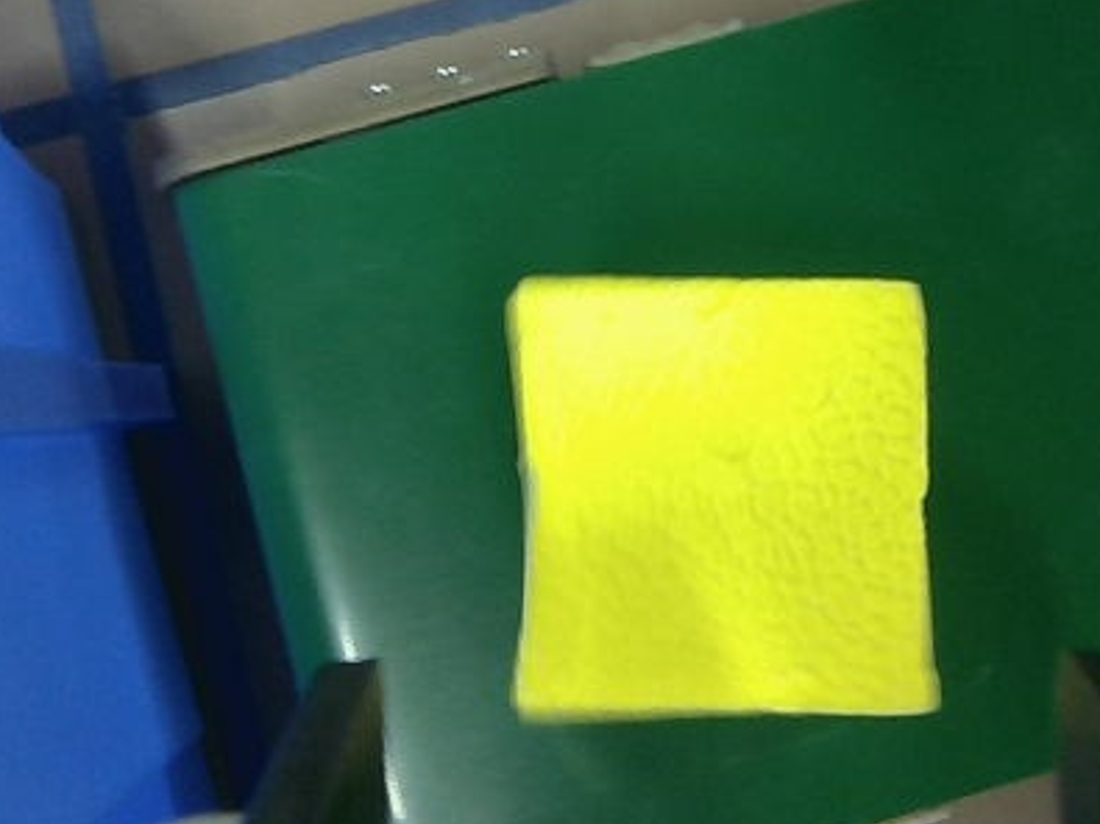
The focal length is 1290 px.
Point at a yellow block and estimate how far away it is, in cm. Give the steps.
Position in the image: (725, 499)
Endpoints: (720, 280), (727, 717)
Size in pixels = sqrt((727 - 720)^2 + (717 - 280)^2) = 437 px
Physical size ≈ 7.4 cm
Distance = focal length * physical size / size in pixels = 1290 * 7.4 / 437 = 21.8 cm
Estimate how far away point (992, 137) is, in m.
0.245
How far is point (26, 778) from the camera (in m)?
0.200
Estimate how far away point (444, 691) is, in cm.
23.4
